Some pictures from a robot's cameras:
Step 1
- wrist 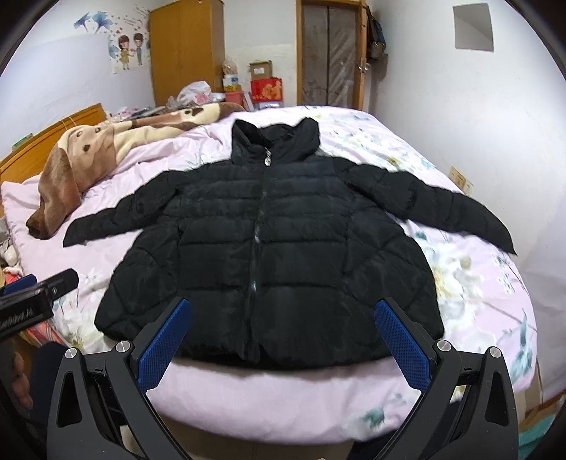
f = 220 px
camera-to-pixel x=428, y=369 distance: 56 millimeters
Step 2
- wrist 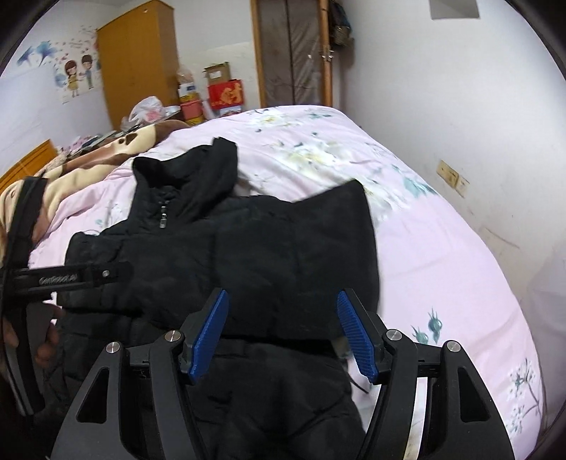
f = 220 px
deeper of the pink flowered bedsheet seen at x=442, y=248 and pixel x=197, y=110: Pixel x=197, y=110
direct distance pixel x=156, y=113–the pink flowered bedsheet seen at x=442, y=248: 2115 millimeters
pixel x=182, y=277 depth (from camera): 227 millimeters
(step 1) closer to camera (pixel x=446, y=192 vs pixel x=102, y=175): Pixel x=446, y=192
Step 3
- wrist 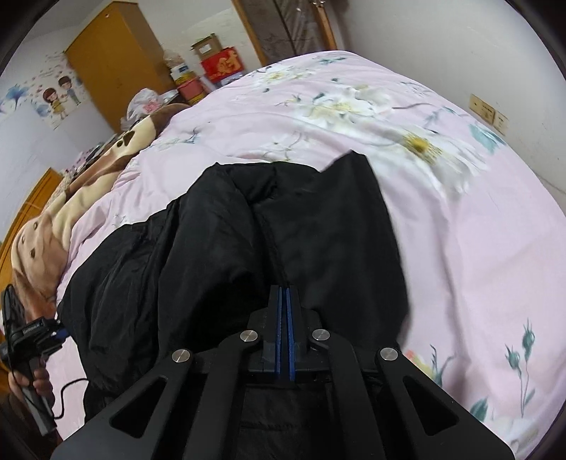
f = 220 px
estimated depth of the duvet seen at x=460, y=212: 163 millimeters
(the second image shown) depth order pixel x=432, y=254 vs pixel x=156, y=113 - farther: Pixel x=156, y=113
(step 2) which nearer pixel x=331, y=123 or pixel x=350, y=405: Pixel x=350, y=405
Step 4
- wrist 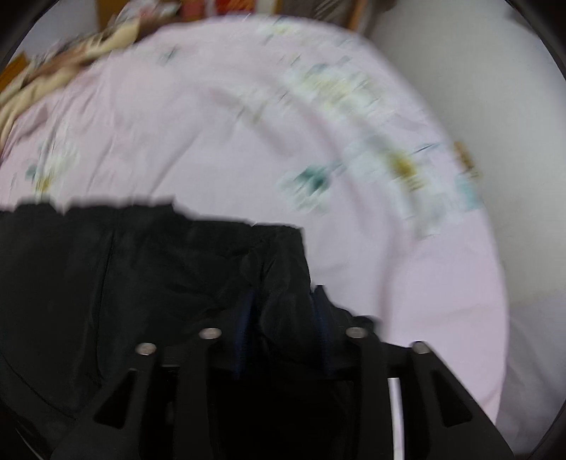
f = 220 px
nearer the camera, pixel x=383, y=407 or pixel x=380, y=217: Pixel x=383, y=407
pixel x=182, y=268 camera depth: 160 millimeters
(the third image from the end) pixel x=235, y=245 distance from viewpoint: 250 millimeters
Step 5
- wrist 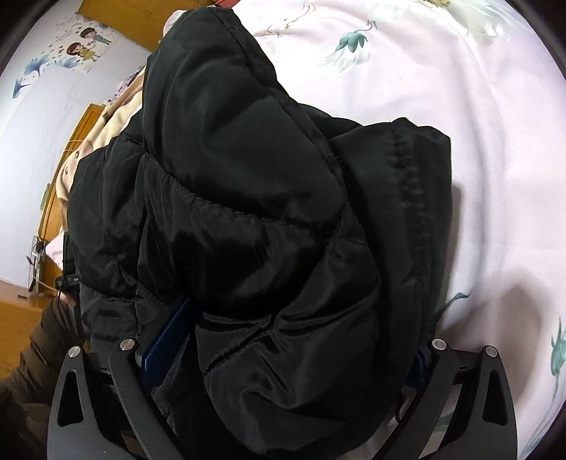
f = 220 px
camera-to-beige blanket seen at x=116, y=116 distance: 626 millimeters
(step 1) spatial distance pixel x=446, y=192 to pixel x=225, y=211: 500 millimeters
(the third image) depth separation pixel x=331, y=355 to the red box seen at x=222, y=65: 1644 millimeters
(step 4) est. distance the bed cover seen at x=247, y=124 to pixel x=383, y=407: 291 millimeters
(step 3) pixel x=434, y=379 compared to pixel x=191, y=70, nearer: Pixel x=434, y=379
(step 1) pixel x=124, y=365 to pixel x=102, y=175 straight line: 1003 millimeters
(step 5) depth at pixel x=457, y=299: 68 millimeters
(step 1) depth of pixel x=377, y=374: 203 millimeters
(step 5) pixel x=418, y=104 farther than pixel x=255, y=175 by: 26 millimeters
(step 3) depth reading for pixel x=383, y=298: 139 millimeters
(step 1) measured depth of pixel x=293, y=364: 207 millimeters
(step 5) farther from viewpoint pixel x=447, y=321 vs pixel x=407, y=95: Pixel x=407, y=95
